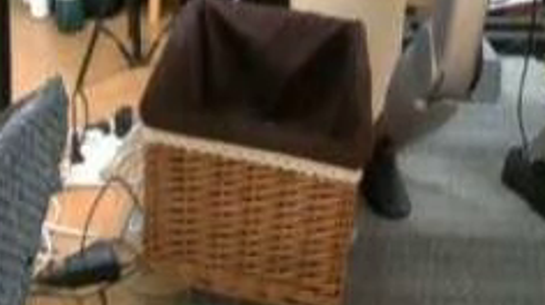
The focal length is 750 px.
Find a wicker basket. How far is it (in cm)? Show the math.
Location: (262, 146)
Endpoints: (138, 131), (361, 173)
Apparent span = √((361 − 138)² + (173 − 131)²) = 227 px
Actual span ≈ 30.5 cm
Distance from the camera = focal length × actual span / apparent span = 750 × 30.5 / 227 = 100.8 cm
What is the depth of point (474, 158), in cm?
149.5
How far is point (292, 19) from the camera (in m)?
1.365
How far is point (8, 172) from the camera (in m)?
0.098
